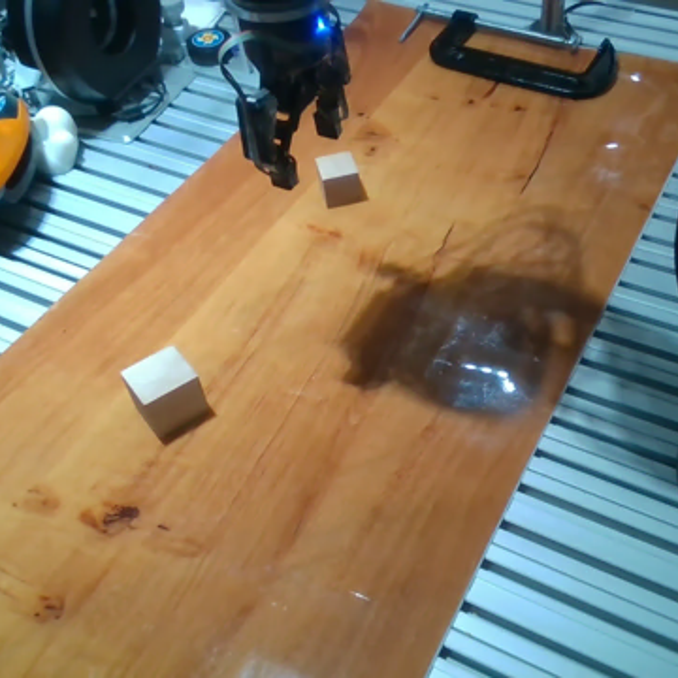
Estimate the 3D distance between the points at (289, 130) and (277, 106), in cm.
2.3
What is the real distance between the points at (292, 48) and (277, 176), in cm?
12.3
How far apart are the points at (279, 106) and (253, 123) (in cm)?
2.9
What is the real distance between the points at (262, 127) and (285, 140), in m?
0.039
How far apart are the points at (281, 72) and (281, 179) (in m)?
0.104
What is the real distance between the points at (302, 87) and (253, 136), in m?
0.062
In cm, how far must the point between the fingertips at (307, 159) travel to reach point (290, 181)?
4.8
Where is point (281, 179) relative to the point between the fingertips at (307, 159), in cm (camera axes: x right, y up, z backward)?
-1.9, -2.8, 4.4
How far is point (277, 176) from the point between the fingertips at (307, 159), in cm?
5.8
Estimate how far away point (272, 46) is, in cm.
71.5
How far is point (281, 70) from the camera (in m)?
0.732
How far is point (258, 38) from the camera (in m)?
0.715
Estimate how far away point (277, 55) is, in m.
0.722
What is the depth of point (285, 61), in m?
0.725
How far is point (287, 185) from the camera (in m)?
0.811
